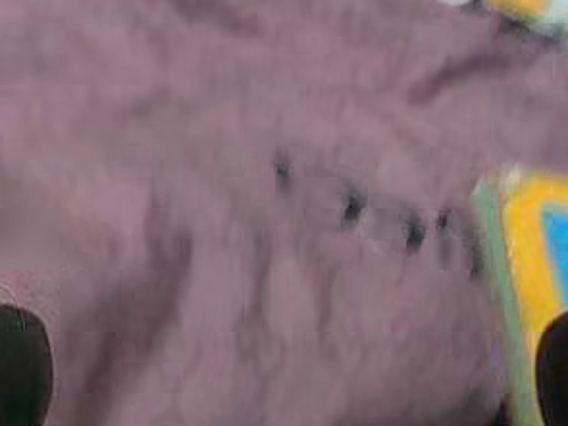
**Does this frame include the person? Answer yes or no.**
No.

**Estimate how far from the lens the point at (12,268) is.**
6.5 inches.

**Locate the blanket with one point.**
(112,186)

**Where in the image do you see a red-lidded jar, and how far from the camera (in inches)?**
This photo doesn't show any red-lidded jar.

